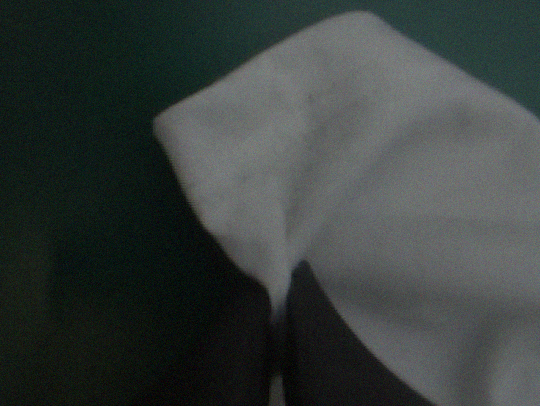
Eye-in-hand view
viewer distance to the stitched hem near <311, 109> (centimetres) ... 11.6
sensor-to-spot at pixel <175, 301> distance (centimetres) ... 12.8
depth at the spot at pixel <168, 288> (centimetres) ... 12.7
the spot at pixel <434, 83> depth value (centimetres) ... 11.4
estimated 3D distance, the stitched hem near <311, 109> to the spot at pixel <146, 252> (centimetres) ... 5.3
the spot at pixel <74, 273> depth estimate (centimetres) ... 12.5
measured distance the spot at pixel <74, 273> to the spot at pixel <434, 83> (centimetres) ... 9.7
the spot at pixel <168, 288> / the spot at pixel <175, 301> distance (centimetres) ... 0.4
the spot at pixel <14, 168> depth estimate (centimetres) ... 12.0
